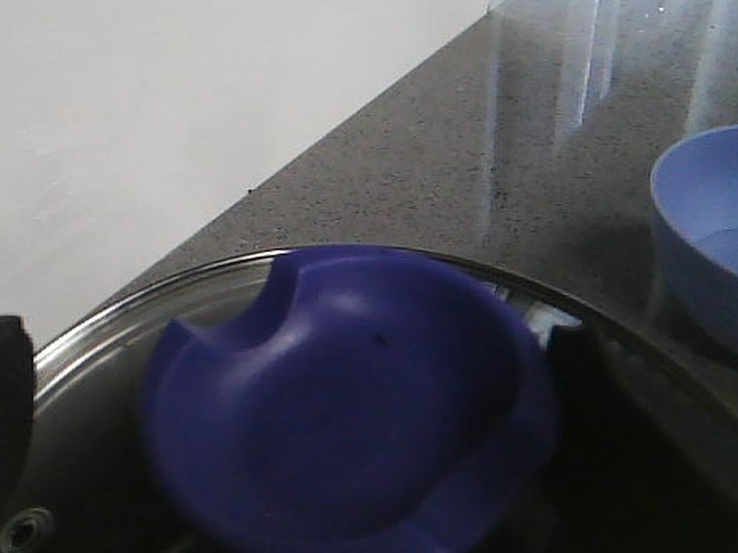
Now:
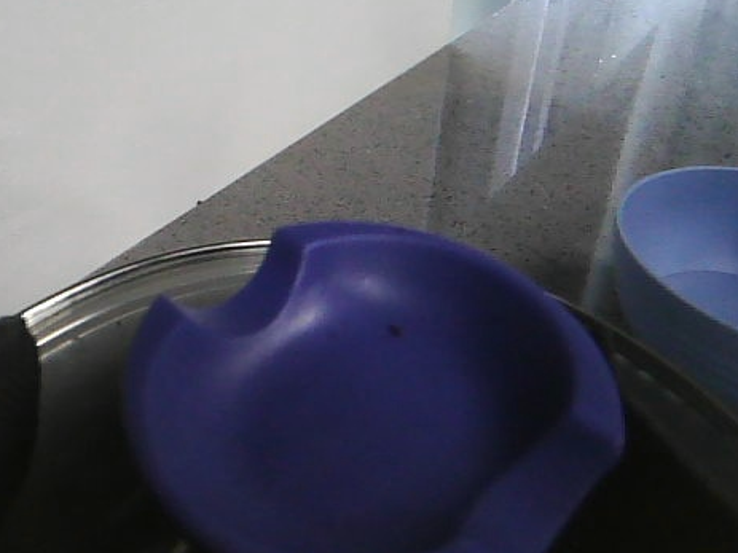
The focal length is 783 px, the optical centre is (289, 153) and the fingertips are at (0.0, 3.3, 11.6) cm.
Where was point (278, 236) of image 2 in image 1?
[278, 260]
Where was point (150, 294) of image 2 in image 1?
[186, 303]
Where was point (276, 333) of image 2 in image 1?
[276, 345]
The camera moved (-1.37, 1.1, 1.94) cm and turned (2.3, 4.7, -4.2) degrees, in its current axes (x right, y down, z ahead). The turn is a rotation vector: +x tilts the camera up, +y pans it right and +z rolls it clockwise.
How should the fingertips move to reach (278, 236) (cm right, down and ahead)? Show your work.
Match in image 1: (278, 260)
Lens distortion: small
With the camera's turn undone = (278, 260) rotated by (-2.3, -4.7, 4.2) degrees = (204, 289)
Disparity in x = 204 − 278 = -74 px
Pixels from centre = 204 − 289 = -85 px
Depth = (focal length × move right − pixels from centre × move ahead) ÷ disparity = (783 × (-1.37) − (-85) × 1.94) ÷ (-74) = (-1072.71 − (-164.9)) ÷ (-74) = -907.81 ÷ (-74) = 12.3 cm
Right of the camera = (x − centre x) × depth ÷ focal length = (278 − 289) × 12.3 ÷ 783 = -0.2 cm
Down from the camera = (y − centre y) × depth ÷ focal length = (236 − 153) × 12.3 ÷ 783 = 1.3 cm
Offset = (right, down, depth) − fingertips = (-0.2, 1.3, 12.3) − (0.0, 3.3, 11.6) = (-0.2, -2.0, 0.7) cm
If I closed now, would that point be between the fingertips? maybe
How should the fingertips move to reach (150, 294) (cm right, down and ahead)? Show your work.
Match in image 1: (186, 303)
Lens distortion: small
With the camera's turn undone = (186, 303) rotated by (-2.3, -4.7, 4.2) degrees = (106, 328)
Disparity in x = 106 − 150 = -44 px
Pixels from centre = 106 − 289 = -183 px
Depth = (focal length × move right − pixels from centre × move ahead) ÷ disparity = (783 × (-1.37) − (-183) × 1.94) ÷ (-44) = (-1072.71 − (-355.02)) ÷ (-44) = -717.69 ÷ (-44) = 16.3 cm
Right of the camera = (x − centre x) × depth ÷ focal length = (150 − 289) × 16.3 ÷ 783 = -2.9 cm
Down from the camera = (y − centre y) × depth ÷ focal length = (294 − 153) × 16.3 ÷ 783 = 2.9 cm
Offset = (right, down, depth) − fingertips = (-2.9, 2.9, 16.3) − (0.0, 3.3, 11.6) = (-2.9, -0.4, 4.7) cm
If I closed now, would that point be between the fingertips? no
